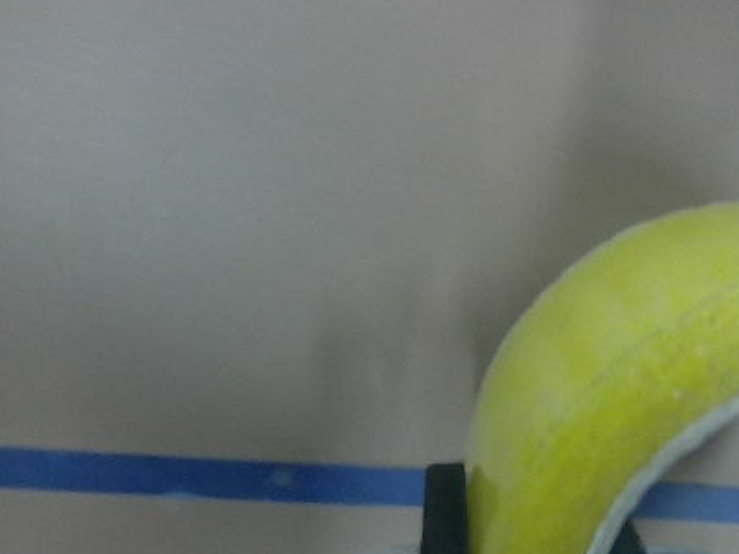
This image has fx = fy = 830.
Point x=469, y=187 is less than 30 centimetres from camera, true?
yes
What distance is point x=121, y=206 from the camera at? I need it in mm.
Somewhere near 174 millimetres.
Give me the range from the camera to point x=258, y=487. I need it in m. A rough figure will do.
0.19 metres or so.
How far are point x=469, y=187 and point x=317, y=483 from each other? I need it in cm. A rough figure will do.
Somewhere around 8 centimetres.
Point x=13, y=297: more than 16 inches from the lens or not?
no
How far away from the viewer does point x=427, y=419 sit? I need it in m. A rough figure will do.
Close to 0.19 metres.
